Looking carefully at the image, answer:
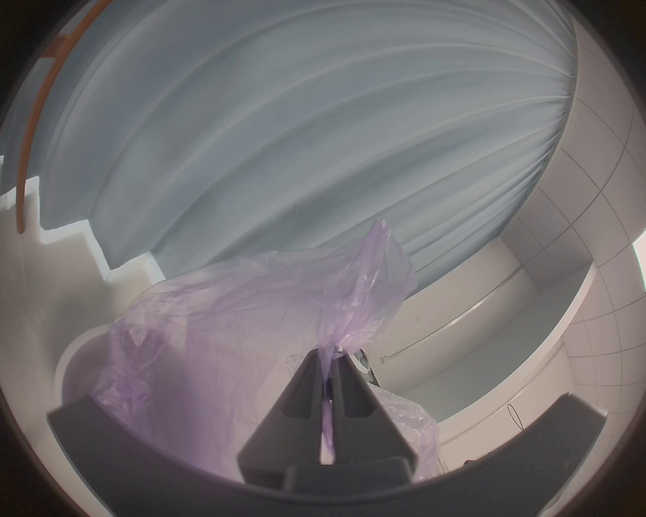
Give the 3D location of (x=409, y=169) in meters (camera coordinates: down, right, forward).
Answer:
(-0.262, 0.254, 0.441)

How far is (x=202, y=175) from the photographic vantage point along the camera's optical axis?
26.9 cm

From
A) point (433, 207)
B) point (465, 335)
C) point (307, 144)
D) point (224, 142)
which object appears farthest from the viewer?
point (465, 335)

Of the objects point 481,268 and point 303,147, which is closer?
point 303,147

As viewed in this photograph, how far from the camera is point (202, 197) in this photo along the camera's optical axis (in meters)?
0.329

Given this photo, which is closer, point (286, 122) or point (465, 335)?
point (286, 122)

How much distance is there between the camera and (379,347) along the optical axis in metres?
2.008

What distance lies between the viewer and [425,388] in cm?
155.2

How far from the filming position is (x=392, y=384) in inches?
71.17

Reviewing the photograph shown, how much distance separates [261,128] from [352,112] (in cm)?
17.5

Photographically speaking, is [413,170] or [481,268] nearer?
[413,170]

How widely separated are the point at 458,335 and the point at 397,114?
242.4 cm

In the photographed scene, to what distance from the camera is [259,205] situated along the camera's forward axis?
33.7 centimetres

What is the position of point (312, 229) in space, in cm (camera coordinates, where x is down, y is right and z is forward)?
(-8.2, -2.8, 48.4)

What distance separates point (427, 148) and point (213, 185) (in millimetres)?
590

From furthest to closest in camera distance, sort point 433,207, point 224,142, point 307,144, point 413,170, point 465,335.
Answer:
point 465,335, point 433,207, point 413,170, point 307,144, point 224,142

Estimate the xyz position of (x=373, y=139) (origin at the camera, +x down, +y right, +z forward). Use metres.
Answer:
(-0.236, 0.100, 0.295)

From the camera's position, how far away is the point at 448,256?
1.349 metres

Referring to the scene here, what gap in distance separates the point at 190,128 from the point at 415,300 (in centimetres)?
241.7

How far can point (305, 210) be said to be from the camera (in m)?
0.473

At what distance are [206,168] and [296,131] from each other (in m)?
0.183

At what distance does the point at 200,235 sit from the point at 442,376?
2.549 m

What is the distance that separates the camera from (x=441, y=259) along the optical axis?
4.306ft
